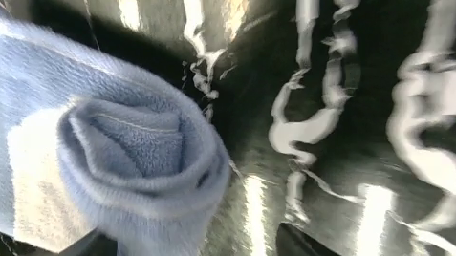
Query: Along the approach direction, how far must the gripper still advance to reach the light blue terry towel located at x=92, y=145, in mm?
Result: 10 mm
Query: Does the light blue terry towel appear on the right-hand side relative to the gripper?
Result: no
